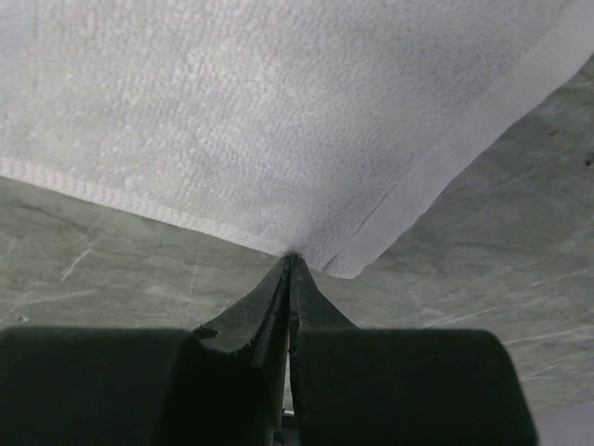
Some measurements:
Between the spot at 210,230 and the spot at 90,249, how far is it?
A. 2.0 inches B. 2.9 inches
A.
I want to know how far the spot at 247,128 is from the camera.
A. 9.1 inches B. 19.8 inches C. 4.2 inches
C.
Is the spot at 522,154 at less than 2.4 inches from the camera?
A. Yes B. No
B.
